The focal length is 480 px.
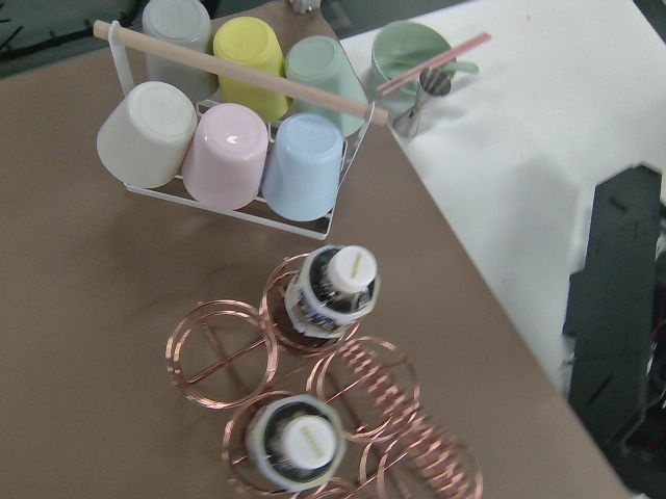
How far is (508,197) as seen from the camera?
0.786m

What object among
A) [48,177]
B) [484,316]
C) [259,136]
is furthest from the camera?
[484,316]

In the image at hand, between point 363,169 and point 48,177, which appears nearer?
point 48,177

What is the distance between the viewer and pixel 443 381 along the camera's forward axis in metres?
0.565

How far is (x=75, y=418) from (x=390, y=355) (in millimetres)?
331

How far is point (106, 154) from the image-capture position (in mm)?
430

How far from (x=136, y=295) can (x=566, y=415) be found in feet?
1.705

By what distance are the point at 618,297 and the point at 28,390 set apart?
690 millimetres

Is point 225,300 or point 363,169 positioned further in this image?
point 363,169

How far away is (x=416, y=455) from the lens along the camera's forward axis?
1.745ft

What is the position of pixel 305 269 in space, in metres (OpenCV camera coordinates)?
(-0.025, 0.016, 0.435)

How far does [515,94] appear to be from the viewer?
2.809 ft

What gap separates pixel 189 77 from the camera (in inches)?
17.89

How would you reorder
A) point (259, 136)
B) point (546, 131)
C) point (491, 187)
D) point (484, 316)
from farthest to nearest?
point (546, 131) → point (491, 187) → point (484, 316) → point (259, 136)

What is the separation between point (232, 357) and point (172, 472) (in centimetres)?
12.3

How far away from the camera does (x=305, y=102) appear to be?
437 mm

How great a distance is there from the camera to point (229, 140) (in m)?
0.409

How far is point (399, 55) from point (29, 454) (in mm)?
716

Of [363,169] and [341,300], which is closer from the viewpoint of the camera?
[341,300]

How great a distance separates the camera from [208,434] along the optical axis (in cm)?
49.0

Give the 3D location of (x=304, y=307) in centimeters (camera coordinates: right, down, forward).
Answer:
(-2.7, 5.1, 45.2)

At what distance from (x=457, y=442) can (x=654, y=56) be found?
2.980 ft

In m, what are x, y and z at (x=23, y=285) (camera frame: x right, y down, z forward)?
(-0.314, 0.033, 0.489)
